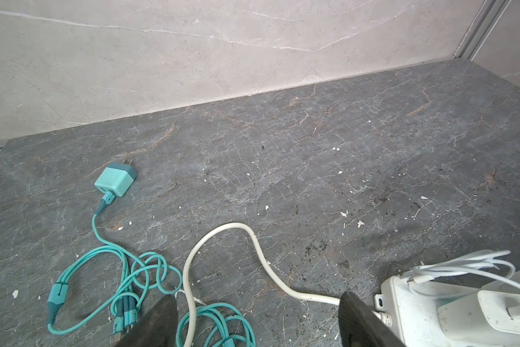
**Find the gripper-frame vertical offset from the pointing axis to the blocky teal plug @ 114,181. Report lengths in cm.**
6.1 cm down

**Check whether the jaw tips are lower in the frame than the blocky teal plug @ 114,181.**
Yes

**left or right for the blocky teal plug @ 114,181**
Left

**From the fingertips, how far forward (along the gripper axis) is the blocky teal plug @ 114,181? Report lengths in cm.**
~24.5 cm

